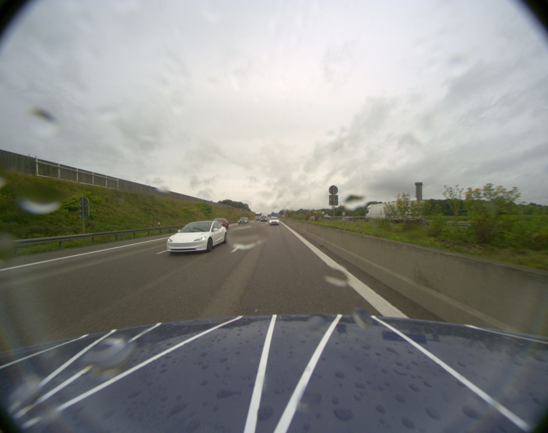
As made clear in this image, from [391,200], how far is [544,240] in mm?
25745

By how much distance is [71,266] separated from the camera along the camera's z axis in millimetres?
7301

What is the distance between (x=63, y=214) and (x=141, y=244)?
10.1 metres

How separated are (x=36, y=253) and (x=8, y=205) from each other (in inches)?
264

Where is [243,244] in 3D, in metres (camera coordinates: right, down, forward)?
(-1.96, 1.60, 11.85)

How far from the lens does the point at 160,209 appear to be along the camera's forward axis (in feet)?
110

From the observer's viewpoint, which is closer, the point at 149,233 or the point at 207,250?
the point at 207,250

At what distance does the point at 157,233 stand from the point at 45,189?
35.0 feet

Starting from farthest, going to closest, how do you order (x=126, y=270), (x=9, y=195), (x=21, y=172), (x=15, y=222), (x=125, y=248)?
1. (x=21, y=172)
2. (x=9, y=195)
3. (x=15, y=222)
4. (x=125, y=248)
5. (x=126, y=270)

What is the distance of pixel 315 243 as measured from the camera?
36.7 feet

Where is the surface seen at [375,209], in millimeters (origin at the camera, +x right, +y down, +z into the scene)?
(15890, -1443, 30475)

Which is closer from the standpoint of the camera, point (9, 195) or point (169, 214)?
point (9, 195)

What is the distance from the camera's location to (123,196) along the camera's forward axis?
92.9ft

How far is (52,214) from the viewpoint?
1629 cm

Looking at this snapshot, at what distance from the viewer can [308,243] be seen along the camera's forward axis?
37.8 feet

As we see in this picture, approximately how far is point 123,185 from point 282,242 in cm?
3323

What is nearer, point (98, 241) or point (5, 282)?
point (5, 282)

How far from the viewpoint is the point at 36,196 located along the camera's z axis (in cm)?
1701

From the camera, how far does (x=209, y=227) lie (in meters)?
10.6

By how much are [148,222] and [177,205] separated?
56.3 feet

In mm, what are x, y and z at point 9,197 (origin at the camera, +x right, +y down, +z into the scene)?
(-19817, -1598, 14347)

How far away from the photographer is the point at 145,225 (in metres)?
25.3

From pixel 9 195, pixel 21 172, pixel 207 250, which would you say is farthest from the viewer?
pixel 21 172
